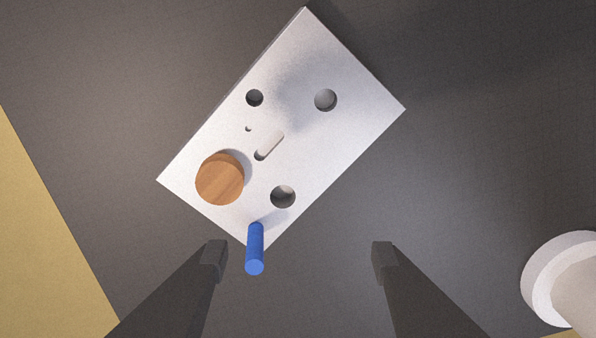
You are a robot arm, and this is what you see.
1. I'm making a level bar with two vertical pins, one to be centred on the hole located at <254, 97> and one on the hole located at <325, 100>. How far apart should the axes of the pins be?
0.045 m
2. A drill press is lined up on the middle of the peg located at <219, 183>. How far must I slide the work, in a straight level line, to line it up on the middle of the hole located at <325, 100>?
0.084 m
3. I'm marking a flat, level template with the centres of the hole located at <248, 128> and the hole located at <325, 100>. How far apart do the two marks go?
0.052 m
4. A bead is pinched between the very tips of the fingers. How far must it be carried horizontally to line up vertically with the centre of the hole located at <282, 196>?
0.024 m
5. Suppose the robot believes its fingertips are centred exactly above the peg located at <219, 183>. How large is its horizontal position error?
0.044 m
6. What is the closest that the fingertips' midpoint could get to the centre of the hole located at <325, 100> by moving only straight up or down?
0.049 m
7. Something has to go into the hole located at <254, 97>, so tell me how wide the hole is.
0.011 m
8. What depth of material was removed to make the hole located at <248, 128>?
0.003 m
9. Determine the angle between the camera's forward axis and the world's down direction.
21°
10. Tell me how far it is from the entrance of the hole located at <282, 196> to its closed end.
0.018 m
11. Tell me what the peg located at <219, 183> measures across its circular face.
0.030 m
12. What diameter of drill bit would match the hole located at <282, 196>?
0.018 m
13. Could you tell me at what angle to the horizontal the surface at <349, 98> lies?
0°
